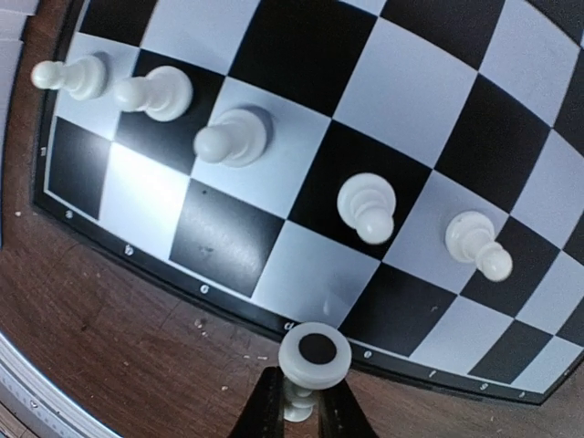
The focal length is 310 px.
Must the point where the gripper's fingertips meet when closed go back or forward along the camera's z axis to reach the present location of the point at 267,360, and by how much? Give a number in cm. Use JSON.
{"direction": "forward", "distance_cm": 4.1}

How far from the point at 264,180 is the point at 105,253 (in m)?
0.071

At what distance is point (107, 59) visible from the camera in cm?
7.9

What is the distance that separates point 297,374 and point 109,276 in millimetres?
107

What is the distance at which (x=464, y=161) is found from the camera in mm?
79

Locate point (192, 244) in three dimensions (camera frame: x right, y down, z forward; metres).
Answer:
(-0.034, 0.009, 0.097)

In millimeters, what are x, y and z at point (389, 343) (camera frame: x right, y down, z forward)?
(33, 46, 102)

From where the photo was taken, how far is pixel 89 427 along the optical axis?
7.70 inches

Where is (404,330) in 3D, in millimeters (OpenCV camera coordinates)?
(38, 40, 99)

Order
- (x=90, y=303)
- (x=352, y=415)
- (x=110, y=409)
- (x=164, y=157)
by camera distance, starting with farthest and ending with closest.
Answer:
1. (x=110, y=409)
2. (x=90, y=303)
3. (x=164, y=157)
4. (x=352, y=415)

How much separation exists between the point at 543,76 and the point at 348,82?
0.205 feet

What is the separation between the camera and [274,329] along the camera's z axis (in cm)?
10.5

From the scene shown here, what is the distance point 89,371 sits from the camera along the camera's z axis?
161 millimetres

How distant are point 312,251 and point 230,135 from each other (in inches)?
1.72

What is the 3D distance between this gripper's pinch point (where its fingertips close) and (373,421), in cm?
8.8

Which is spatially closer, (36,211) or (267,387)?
(267,387)

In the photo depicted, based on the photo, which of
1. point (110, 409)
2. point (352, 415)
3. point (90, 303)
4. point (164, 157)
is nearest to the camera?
point (352, 415)

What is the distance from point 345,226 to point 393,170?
0.070ft

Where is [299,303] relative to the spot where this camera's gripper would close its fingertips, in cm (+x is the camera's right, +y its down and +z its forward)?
(-0.1, -2.6, 0.7)

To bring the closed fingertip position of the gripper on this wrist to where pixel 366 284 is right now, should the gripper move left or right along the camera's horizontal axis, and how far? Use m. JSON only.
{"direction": "right", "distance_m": 0.020}

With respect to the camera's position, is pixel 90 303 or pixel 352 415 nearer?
pixel 352 415

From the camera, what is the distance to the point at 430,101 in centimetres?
7.5

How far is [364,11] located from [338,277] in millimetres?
78

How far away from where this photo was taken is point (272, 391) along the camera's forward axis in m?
0.076

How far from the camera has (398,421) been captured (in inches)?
5.58

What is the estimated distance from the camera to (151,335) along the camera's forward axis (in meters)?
0.137

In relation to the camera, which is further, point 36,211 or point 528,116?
point 36,211
